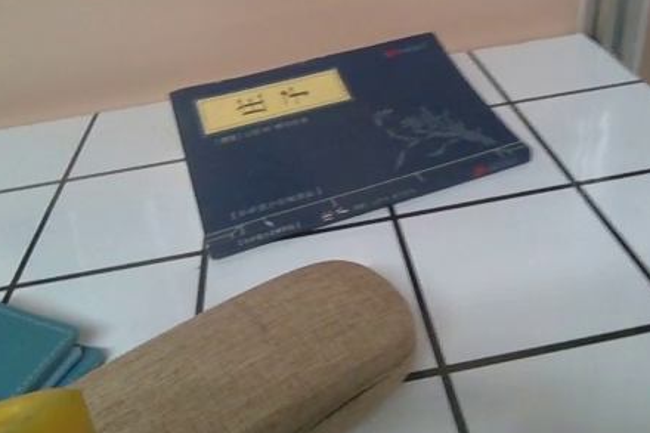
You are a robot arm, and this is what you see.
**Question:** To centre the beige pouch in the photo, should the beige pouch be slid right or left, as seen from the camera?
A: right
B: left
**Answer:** A

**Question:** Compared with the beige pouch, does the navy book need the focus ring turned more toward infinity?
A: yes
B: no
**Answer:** A

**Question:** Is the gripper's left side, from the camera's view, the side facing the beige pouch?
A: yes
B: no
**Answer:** A

